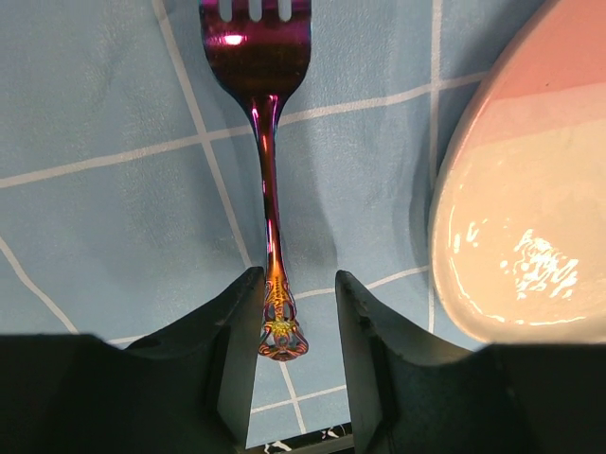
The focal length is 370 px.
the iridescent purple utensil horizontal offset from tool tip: left: 0.010 m
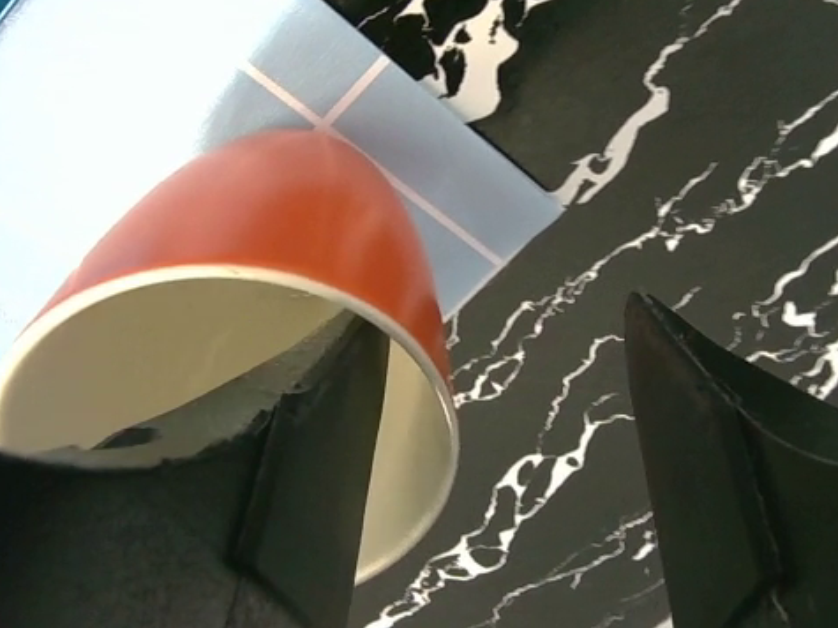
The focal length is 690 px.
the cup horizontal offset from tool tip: left: 0.040 m
